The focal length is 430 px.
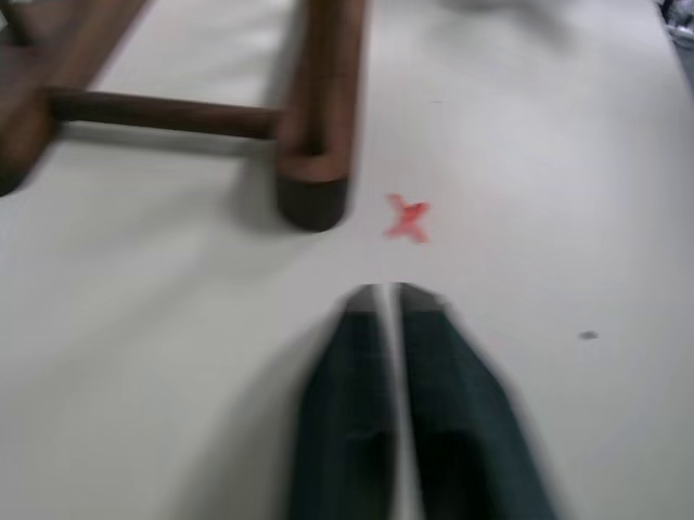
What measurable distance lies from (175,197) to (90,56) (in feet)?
0.244

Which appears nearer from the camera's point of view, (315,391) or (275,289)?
(315,391)

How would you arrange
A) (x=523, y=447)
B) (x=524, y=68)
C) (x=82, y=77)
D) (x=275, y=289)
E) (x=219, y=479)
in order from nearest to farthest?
1. (x=523, y=447)
2. (x=219, y=479)
3. (x=275, y=289)
4. (x=82, y=77)
5. (x=524, y=68)

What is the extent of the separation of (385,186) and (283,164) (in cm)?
3.7

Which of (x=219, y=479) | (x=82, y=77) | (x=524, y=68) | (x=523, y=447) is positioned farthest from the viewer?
(x=524, y=68)

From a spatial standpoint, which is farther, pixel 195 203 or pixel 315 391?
pixel 195 203

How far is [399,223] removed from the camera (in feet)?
0.419

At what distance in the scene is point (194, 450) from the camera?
0.285 feet

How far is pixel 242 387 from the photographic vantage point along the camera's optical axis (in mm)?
95

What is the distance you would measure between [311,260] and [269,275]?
0.012 meters

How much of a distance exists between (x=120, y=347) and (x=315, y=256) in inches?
2.05

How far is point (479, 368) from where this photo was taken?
2.81 inches

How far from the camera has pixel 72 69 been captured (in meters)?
0.141

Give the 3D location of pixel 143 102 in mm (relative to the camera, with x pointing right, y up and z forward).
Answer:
(-61, 48, 128)

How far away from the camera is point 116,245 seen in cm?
11.3

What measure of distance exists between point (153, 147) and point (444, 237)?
94 mm

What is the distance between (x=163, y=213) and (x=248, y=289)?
36 millimetres

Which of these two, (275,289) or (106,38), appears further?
(106,38)

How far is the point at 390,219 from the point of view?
12.8 cm

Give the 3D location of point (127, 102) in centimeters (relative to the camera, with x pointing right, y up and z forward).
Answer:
(-6.6, 4.8, 12.8)

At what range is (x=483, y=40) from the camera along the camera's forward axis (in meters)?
0.196

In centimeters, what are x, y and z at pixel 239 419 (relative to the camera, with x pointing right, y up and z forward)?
(-2.3, -3.4, 9.1)

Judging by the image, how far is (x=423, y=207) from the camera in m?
0.132
